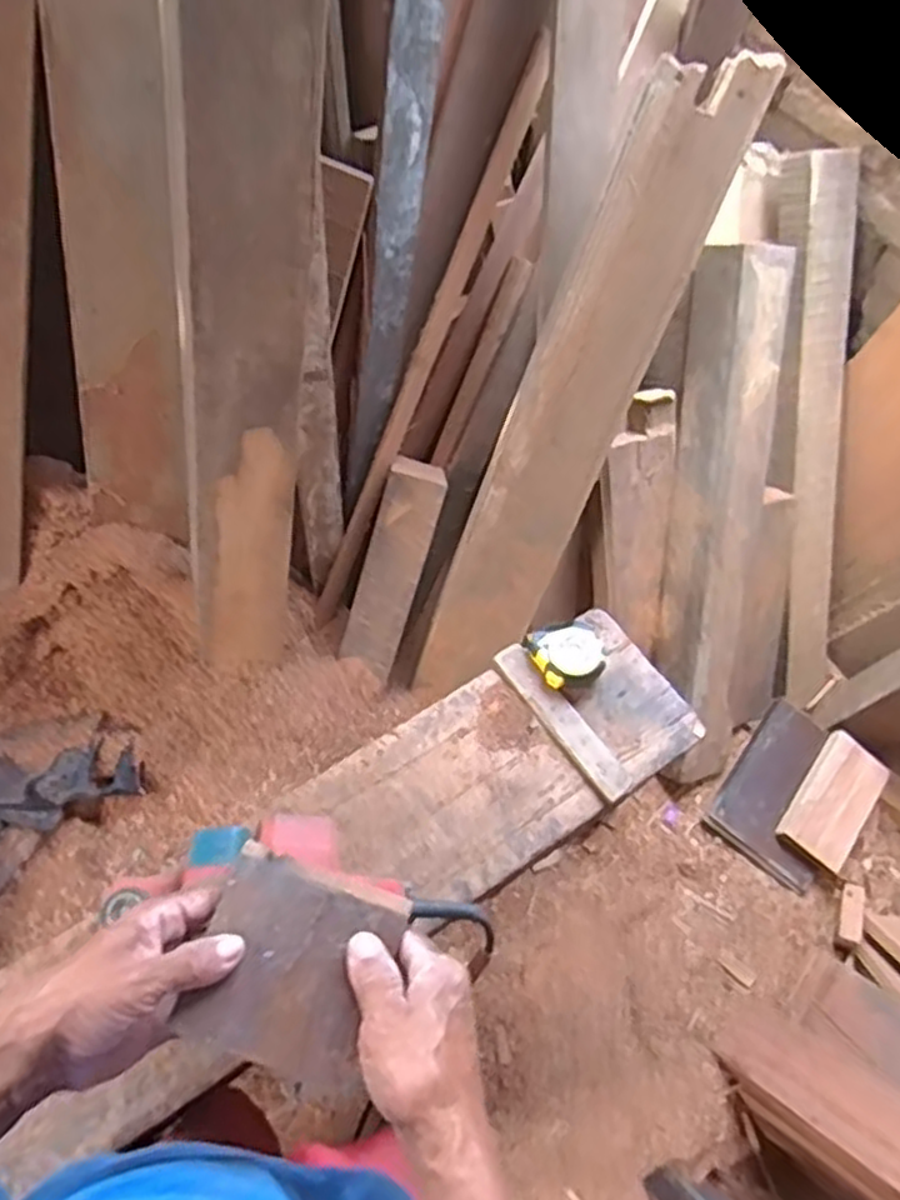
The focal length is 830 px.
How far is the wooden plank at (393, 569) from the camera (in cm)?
121.7
